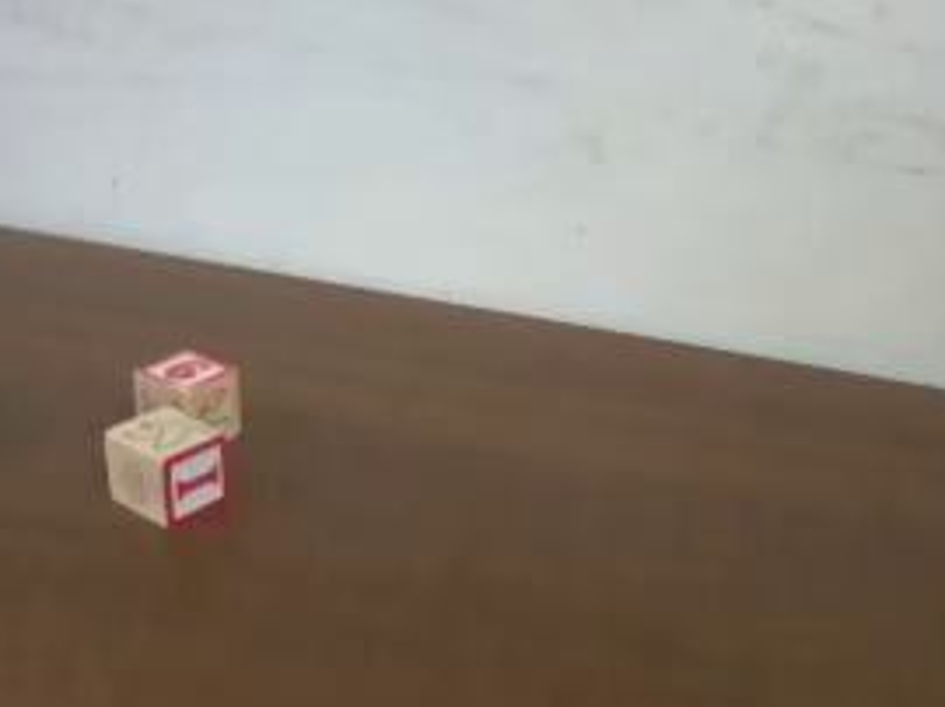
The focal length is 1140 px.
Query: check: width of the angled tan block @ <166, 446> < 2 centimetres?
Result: Nope
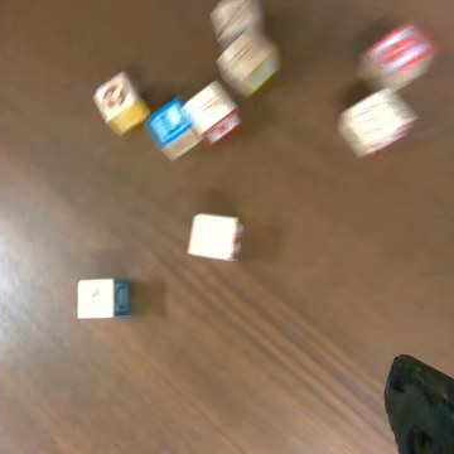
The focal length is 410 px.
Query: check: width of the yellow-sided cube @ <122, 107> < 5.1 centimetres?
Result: Yep
